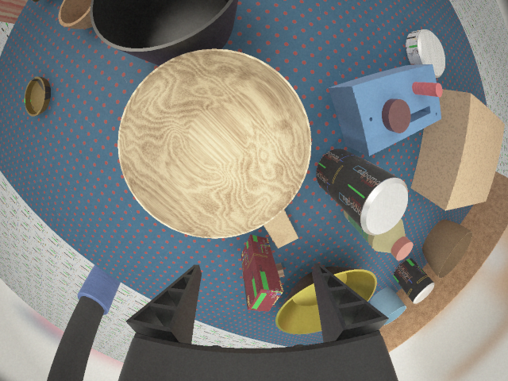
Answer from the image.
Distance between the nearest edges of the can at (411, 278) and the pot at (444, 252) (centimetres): 2.4 cm
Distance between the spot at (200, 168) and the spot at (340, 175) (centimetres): 16.7 cm
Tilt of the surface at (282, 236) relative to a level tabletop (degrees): 0 deg
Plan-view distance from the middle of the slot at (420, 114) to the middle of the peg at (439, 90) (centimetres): 3.7 cm
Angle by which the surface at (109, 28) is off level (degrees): 89 deg
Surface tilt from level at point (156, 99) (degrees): 64 deg
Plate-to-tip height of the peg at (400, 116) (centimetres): 1.3 cm
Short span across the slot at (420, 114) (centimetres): 1.1 cm
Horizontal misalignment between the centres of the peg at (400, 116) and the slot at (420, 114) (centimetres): 5.8 cm
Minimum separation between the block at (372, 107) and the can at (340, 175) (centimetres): 0.6 cm
